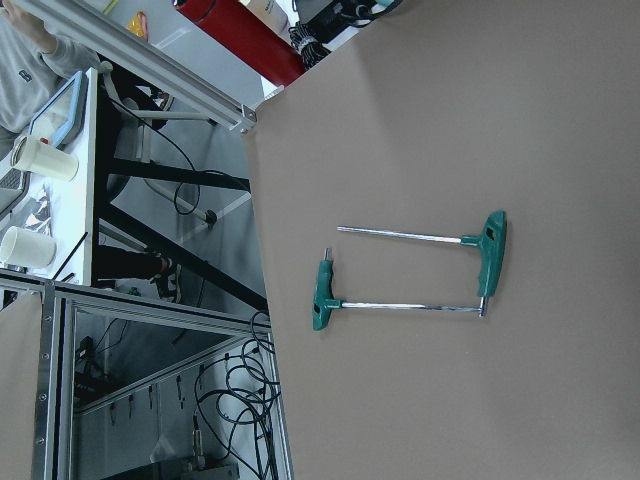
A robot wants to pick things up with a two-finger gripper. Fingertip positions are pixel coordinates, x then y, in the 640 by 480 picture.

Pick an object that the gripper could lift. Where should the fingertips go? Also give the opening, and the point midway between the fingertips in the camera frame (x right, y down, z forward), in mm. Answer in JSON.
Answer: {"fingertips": [[302, 315], [352, 285]], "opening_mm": 78, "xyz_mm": [8, 69, 549]}

